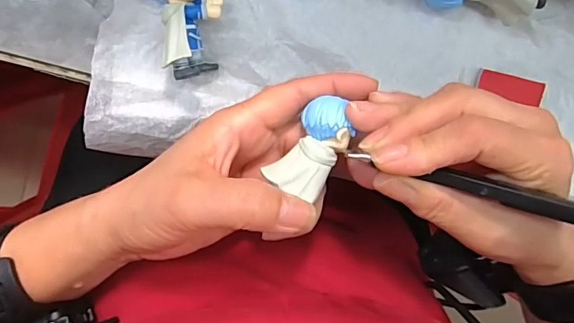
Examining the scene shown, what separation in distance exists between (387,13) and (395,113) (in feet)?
0.239

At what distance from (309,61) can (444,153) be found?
95mm

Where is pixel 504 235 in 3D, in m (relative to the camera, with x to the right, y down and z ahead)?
(0.099, 0.033, 0.212)

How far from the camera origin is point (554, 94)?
0.270 m

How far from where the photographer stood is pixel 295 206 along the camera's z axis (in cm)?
19.3

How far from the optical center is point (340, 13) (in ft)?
0.789

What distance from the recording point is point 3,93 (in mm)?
529

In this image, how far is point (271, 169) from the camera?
207 mm

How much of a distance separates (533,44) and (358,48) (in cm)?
10.8

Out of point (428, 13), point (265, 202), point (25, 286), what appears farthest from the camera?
point (428, 13)

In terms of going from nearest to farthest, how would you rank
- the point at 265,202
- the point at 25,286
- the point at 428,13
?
1. the point at 265,202
2. the point at 25,286
3. the point at 428,13

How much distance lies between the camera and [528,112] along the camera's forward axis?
0.203m

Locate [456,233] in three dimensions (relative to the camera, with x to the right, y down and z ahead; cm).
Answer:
(7.6, 3.2, 21.0)

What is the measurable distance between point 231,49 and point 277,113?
0.174 ft

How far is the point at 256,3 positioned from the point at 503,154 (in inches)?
5.60

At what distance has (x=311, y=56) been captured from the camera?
24.4cm

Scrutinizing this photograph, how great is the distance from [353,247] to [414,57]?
0.121m

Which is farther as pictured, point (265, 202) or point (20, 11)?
point (20, 11)

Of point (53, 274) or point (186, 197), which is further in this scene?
point (53, 274)

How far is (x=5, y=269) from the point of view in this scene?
8.42 inches

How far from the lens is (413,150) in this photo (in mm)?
189

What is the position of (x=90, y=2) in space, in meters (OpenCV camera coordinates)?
(-0.105, -0.085, 0.230)

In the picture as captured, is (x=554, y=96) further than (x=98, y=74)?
Yes
